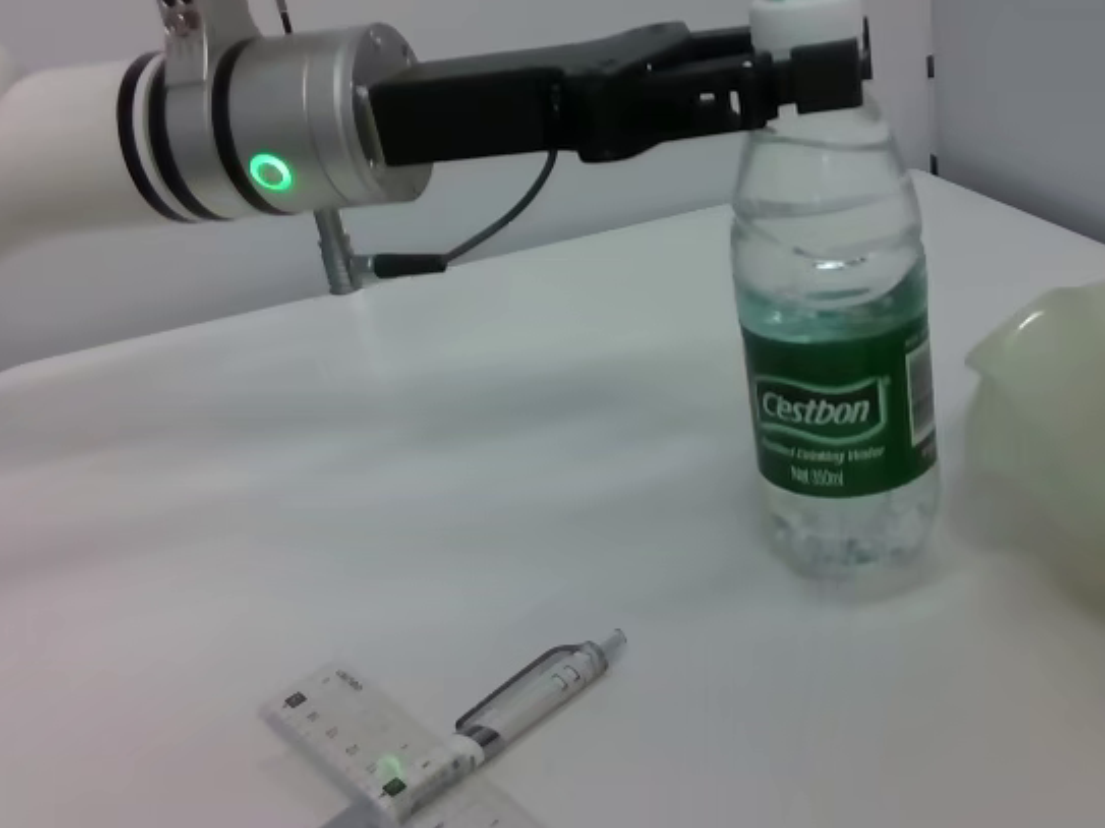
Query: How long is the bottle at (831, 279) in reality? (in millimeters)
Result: 146
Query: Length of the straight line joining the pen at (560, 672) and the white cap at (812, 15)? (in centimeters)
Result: 20.7
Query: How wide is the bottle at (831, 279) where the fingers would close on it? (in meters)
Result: 0.056
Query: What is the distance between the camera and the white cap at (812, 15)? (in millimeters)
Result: 337
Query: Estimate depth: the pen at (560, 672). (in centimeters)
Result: 37.7
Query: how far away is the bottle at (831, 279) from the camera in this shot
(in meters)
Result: 0.361
